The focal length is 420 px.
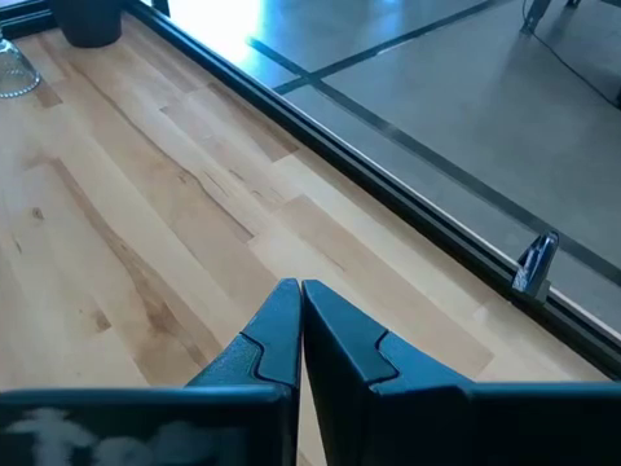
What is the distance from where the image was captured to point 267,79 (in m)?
2.156

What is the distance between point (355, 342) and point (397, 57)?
254.6cm

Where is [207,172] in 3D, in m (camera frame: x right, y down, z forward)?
(-0.111, -0.065, 0.441)

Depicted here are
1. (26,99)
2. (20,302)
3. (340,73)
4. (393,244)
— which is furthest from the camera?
(340,73)

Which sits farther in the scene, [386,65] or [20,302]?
[386,65]

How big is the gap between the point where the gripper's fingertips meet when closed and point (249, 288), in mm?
255

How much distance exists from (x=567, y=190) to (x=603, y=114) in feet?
2.185

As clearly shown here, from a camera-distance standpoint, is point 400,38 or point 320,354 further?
point 400,38

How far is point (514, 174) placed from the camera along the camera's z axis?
71.14 inches

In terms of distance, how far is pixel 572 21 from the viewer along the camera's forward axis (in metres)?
2.798

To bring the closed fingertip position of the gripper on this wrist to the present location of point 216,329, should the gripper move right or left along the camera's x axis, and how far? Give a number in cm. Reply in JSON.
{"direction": "left", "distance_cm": 7.5}

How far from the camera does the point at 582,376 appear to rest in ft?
1.115

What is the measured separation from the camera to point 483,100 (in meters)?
2.139

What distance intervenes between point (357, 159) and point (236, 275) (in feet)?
0.611

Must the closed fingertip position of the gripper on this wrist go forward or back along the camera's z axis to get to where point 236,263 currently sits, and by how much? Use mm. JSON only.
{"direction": "forward", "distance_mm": 262}

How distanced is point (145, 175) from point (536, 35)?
2916mm

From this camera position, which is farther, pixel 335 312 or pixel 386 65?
pixel 386 65

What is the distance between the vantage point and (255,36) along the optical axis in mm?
2455

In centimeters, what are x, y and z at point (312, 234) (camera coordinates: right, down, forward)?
(0.1, 0.2, 40.1)

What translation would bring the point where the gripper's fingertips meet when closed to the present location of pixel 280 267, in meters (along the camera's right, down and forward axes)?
(-0.027, 0.013, 0.265)

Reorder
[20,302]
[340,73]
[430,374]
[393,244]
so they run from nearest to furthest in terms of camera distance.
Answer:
1. [430,374]
2. [20,302]
3. [393,244]
4. [340,73]

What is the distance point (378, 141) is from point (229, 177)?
1525mm

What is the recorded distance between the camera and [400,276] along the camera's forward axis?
0.383 m

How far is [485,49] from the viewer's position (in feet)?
8.131

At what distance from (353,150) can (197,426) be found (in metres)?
0.448

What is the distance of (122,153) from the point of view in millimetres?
447

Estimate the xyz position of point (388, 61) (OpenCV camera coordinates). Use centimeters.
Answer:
(42.3, -94.0, 233.3)
